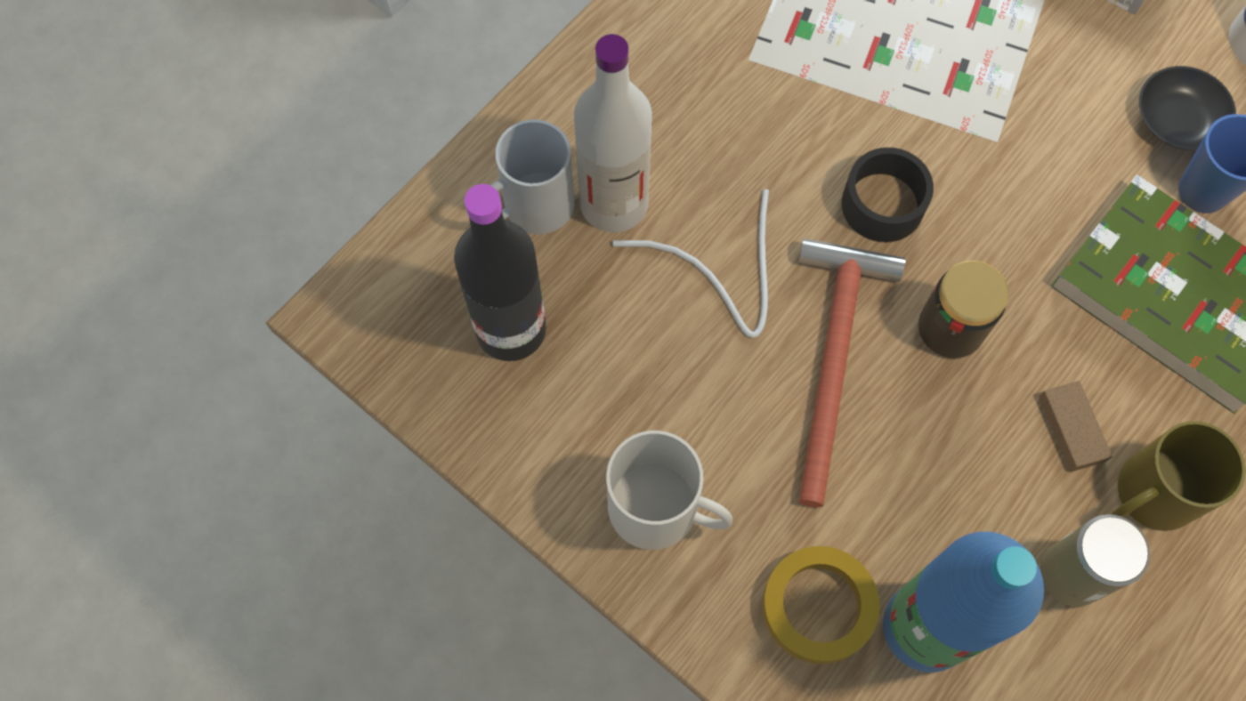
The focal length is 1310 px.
How far is the bottle at x=964, y=602 away from the mug at x=1188, y=471?
[a] 1.4 feet [b] 0.3 feet [c] 0.7 feet
Answer:
[a] 1.4 feet
The mug at x=1188, y=471 and the bottle at x=964, y=602: which of them is farther from the lens?
[a] the mug [b] the bottle
Answer:
[a] the mug
Which one is farther, camera-wise: the point at x=977, y=96 or the point at x=132, y=603?
[a] the point at x=977, y=96 [b] the point at x=132, y=603
Answer:
[b] the point at x=132, y=603
At what distance from the camera does the point at x=1195, y=490 appear?
[a] 2.2 feet [b] 1.1 feet [c] 4.4 feet
Answer:
[c] 4.4 feet
Looking at this photo, what's the depth of the point at x=84, y=130?
[a] 8.2 feet [b] 29.4 feet [c] 15.5 feet
Answer:
[a] 8.2 feet
